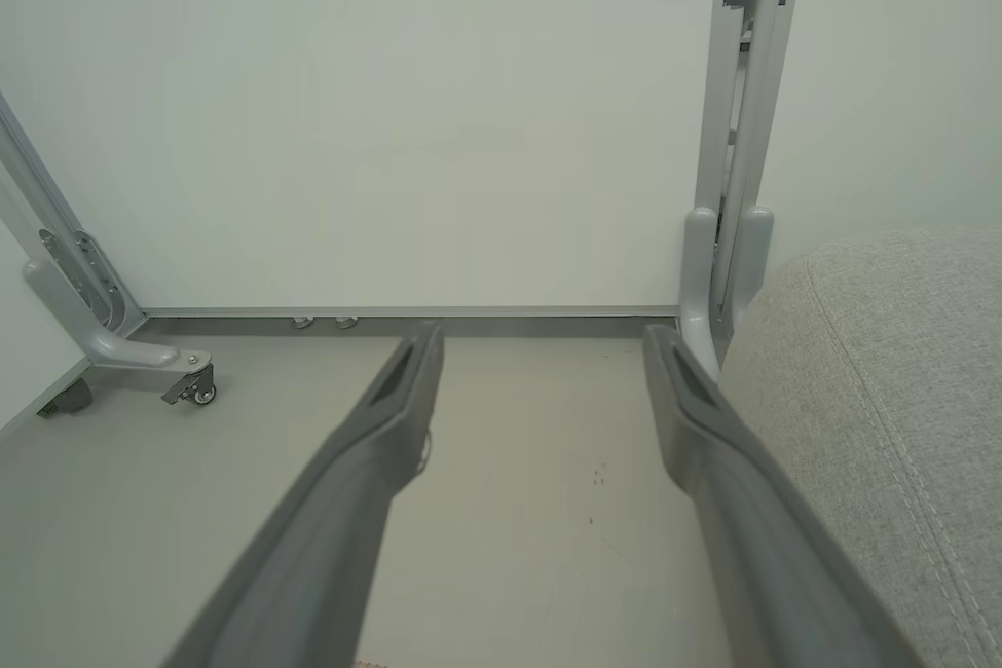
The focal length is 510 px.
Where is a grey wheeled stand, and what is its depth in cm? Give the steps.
Pixel: (110, 350)
Edges: (32, 288), (215, 396)
Size in pixels = sqrt((215 - 32)^2 + (396 - 288)^2) = 212 px
Real size: about 29.7 cm
Distance from the camera = focal length * real size / size in pixels = 510 * 29.7 / 212 = 71.4 cm
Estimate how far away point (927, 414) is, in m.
0.24
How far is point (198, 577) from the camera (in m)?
0.57
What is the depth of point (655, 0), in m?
0.53
